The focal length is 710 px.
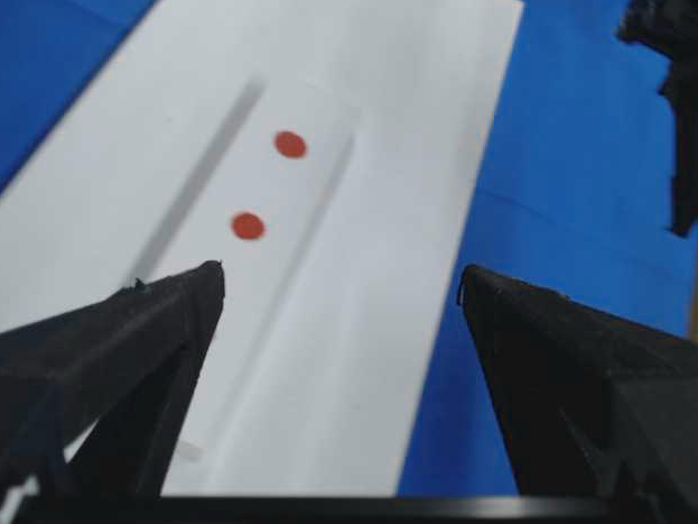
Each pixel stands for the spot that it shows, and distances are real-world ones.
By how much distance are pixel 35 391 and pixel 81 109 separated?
32.7 cm

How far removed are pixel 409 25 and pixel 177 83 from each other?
18.6cm

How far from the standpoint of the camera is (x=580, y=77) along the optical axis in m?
0.553

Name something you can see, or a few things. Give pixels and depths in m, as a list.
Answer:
- raised strip [262, 204]: 0.369 m

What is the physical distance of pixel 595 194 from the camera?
1.609 ft

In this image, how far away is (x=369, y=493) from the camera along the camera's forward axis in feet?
1.078

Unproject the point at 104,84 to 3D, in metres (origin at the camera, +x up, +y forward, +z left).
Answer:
(0.100, 0.397, 0.137)

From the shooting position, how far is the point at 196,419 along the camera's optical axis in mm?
303

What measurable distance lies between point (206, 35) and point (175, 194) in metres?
0.126

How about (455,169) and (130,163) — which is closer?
(130,163)

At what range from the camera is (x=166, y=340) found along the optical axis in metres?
0.129

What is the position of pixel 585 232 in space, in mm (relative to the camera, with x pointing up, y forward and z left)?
(19, 469, -155)

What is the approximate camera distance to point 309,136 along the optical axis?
0.403 m

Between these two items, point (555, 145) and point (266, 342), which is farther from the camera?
point (555, 145)

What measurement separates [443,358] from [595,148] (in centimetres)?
22.6

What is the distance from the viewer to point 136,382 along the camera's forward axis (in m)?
0.116

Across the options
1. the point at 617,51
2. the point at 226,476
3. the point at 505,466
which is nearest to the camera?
the point at 226,476

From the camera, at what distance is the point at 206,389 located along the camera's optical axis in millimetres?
310
